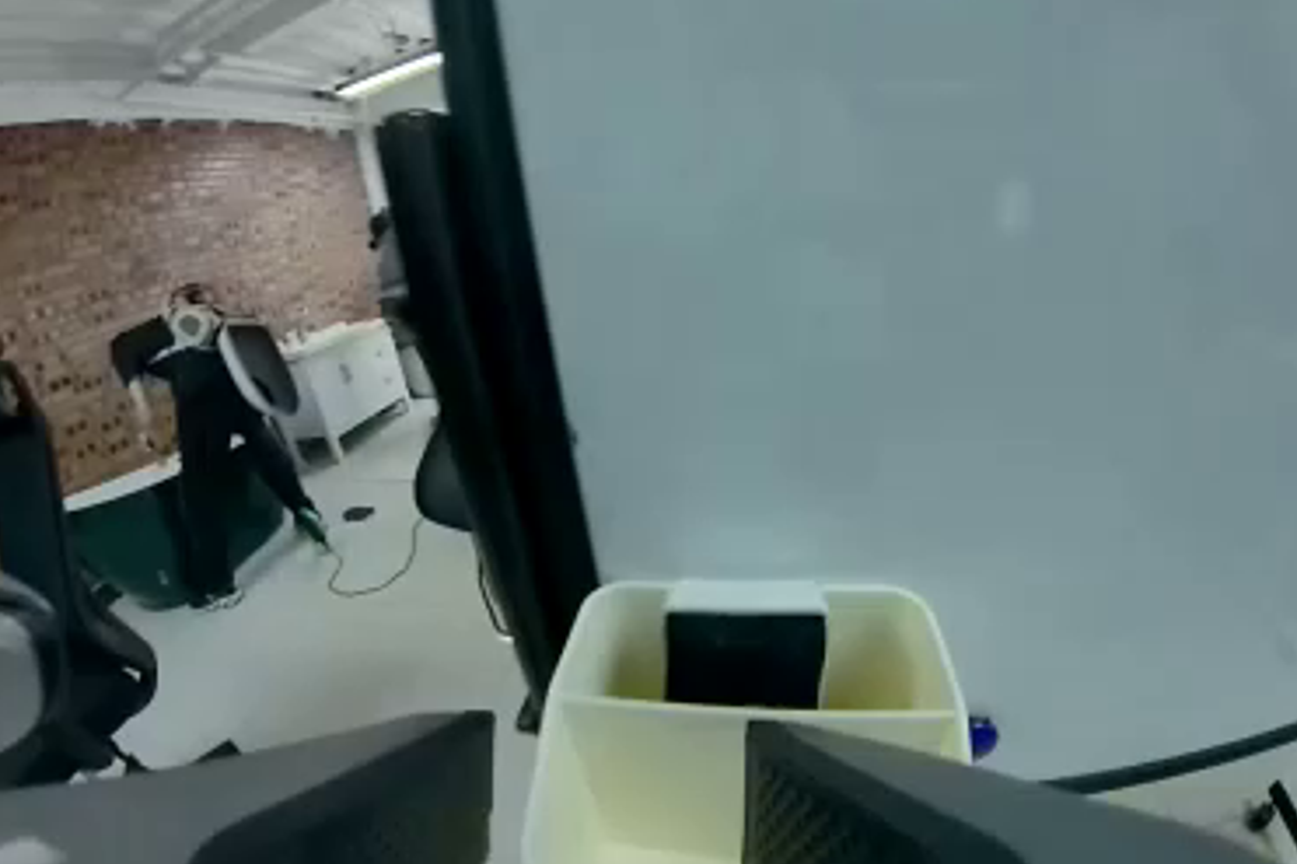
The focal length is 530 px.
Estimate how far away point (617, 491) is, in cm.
19.0
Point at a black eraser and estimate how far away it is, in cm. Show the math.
Pixel: (746, 645)
Opposite edges: (665, 645), (826, 645)
Size in the image = 826 − 665 = 161 px
True size ≈ 5.7 cm
Depth = focal length × true size / size in the image = 530 × 5.7 / 161 = 18.8 cm
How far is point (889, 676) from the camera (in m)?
0.179
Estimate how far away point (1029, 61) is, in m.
0.097
